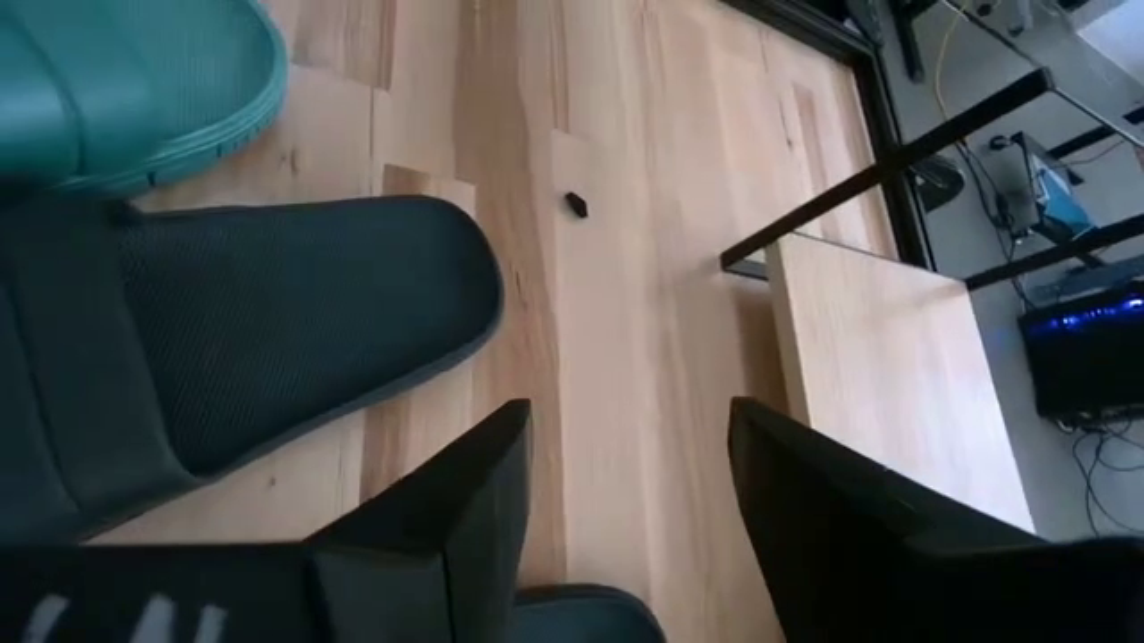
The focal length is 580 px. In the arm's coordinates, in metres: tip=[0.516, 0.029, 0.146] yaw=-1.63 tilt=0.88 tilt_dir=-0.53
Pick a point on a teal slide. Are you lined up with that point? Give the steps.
Teal slide: pixel (145, 79)
Where the gripper would land, going straight down: (427, 496)
Offset right in the picture: about -0.118 m
Offset up in the picture: about 0.119 m
Picture right, in the arm's axes = (cos(yaw), sin(yaw)) = (cos(-1.63), sin(-1.63)) = (-0.059, -0.998)
Picture up, in the arm's axes = (-sin(yaw), cos(yaw)) = (0.998, -0.059)
Move = offset right * picture right + offset up * picture up = -0.118 * (-0.059, -0.998) + 0.119 * (0.998, -0.059) = (0.126, 0.111) m
New position = tip + move = (0.516, 0.029) + (0.126, 0.111) = (0.642, 0.140) m
Length of the move = sqrt(0.126^2 + 0.111^2) = 0.168 m
Lined up (within 0.02 m)? 0.168 >= 0.02, so no
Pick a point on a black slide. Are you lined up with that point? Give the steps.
Black slide: pixel (211, 327)
Where the gripper would land, going straight down: (427, 496)
Offset right in the picture: about -0.084 m
Offset up in the picture: about 0.043 m
Picture right, in the arm's axes = (cos(yaw), sin(yaw)) = (cos(-1.63), sin(-1.63)) = (-0.059, -0.998)
Picture up, in the arm's axes = (-sin(yaw), cos(yaw)) = (0.998, -0.059)
Move = offset right * picture right + offset up * picture up = -0.084 * (-0.059, -0.998) + 0.043 * (0.998, -0.059) = (0.048, 0.081) m
New position = tip + move = (0.516, 0.029) + (0.048, 0.081) = (0.564, 0.110) m
Length of the move = sqrt(0.048^2 + 0.081^2) = 0.094 m
Lined up (within 0.02 m)? 0.094 >= 0.02, so no
